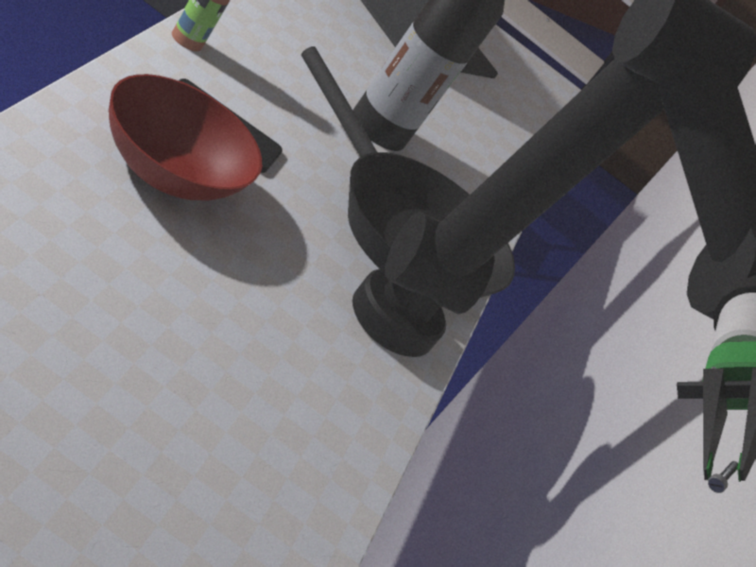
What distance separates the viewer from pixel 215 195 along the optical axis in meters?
1.26

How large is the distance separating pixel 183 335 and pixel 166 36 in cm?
52.7

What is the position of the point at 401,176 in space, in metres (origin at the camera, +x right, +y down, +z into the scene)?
(0.030, -0.137, 1.560)

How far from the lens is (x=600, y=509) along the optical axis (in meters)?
1.26

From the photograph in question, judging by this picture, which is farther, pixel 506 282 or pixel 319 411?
pixel 506 282

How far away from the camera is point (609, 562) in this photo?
1133 millimetres

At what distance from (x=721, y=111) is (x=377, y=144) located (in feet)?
2.29

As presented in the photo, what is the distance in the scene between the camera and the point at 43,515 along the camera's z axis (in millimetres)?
923

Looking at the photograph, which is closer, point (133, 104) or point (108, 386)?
point (108, 386)

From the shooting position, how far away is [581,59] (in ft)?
10.19

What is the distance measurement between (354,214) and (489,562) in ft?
1.51

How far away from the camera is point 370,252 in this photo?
1.42 m

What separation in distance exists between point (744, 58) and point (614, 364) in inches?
26.09

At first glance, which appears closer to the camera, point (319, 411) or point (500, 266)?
point (319, 411)

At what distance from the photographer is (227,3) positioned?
151.0cm

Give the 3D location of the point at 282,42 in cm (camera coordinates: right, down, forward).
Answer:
(-13.3, -33.4, 169.4)

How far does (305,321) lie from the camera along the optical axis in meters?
1.27

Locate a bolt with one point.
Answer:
(721,479)
